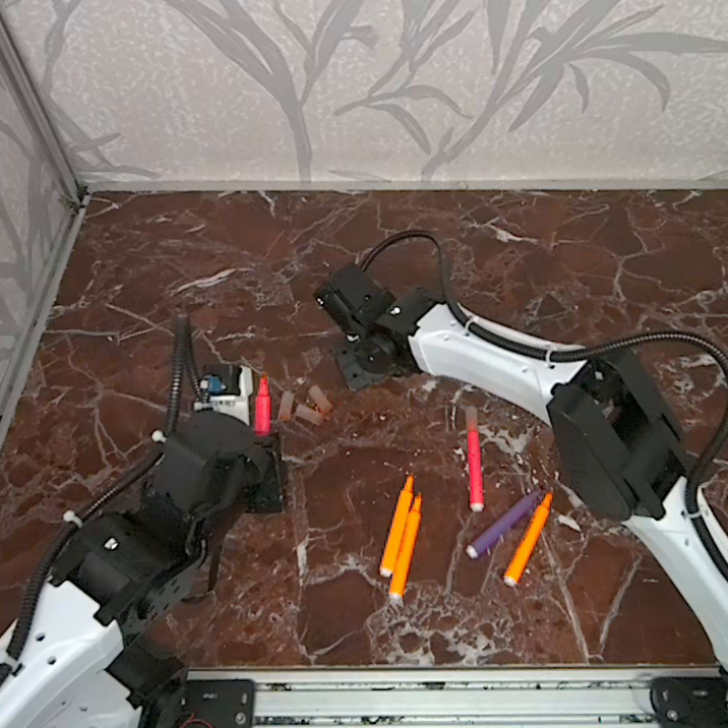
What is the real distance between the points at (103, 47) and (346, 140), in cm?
38.5
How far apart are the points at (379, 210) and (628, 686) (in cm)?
72.5
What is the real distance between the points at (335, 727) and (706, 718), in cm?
37.4
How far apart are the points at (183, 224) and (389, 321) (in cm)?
56.8
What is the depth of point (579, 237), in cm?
118.2
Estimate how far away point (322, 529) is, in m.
0.878
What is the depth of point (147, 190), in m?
1.235
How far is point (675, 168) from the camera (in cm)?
127.0
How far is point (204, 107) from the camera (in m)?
1.157
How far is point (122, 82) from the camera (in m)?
1.127
